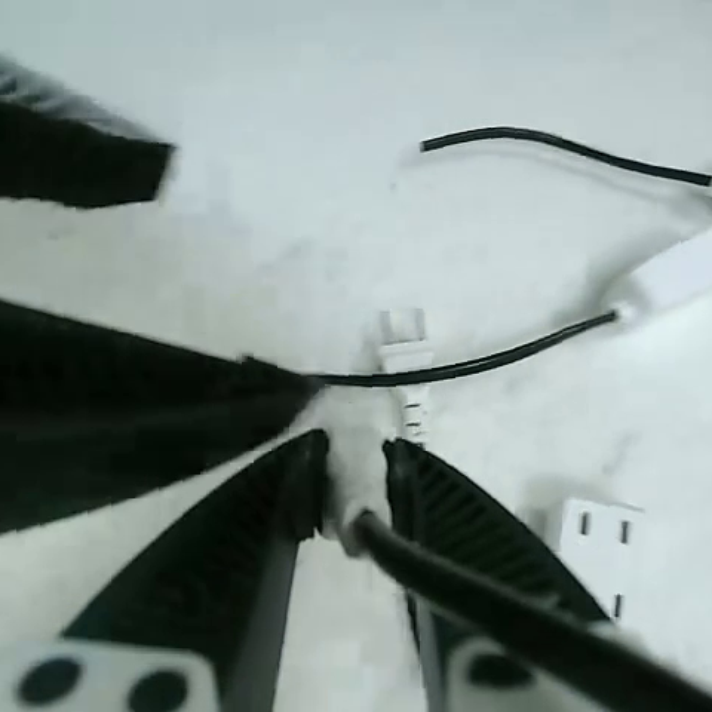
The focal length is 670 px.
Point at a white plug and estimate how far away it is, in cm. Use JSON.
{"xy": [693, 266], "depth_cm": 25.7}
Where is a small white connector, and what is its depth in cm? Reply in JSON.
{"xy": [595, 537], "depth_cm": 22.6}
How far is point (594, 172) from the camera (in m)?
0.309
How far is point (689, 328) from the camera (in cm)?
26.6
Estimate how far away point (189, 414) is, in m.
0.091
